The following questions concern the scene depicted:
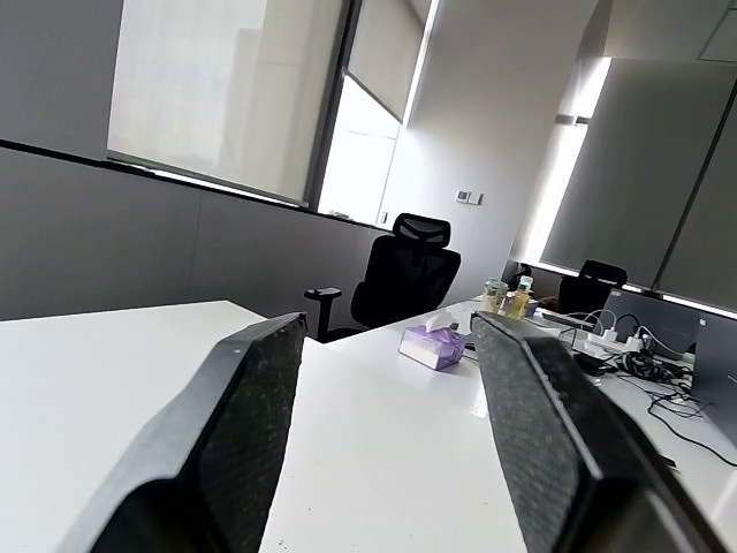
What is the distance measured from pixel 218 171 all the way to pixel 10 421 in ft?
4.407

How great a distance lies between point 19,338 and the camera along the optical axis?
439mm

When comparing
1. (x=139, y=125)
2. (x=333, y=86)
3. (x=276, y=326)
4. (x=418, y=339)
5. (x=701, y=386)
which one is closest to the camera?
(x=276, y=326)

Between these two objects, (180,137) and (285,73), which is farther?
(285,73)

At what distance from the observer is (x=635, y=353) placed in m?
1.025

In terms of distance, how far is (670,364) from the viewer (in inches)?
46.00

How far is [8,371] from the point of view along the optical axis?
0.374 m

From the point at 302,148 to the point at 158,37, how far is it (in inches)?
29.01

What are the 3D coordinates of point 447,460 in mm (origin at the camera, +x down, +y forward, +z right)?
(192, 419, 79)

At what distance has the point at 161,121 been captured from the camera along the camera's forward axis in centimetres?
120.7

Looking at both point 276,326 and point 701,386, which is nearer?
point 276,326

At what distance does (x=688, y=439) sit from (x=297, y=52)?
75.63 inches

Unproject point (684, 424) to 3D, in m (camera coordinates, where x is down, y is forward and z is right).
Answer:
(0.267, 0.742, 0.646)

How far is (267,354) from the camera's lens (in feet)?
0.251

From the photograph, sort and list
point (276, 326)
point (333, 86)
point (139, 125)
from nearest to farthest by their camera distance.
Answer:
point (276, 326) → point (139, 125) → point (333, 86)

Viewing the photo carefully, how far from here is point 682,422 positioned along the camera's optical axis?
0.754m

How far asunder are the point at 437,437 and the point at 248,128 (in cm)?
152.4

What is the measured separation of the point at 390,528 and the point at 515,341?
0.302m

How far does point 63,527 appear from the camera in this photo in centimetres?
23.6

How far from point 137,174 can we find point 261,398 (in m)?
1.299

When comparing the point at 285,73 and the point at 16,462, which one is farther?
the point at 285,73

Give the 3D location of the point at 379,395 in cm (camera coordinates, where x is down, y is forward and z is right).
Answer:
(14.6, 52.8, -0.3)

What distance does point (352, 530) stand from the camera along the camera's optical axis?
0.294m
